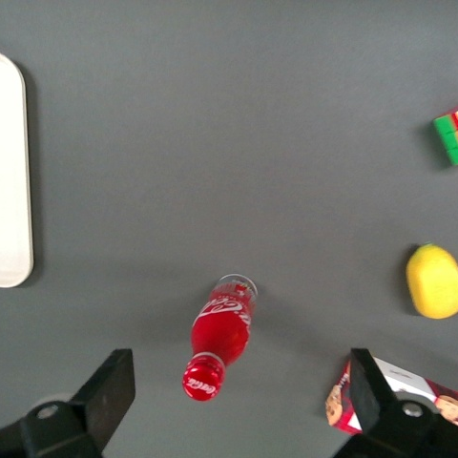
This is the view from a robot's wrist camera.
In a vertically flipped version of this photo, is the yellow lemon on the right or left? Right.
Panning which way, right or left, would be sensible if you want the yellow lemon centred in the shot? Right.
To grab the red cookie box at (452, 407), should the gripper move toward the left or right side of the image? Right.
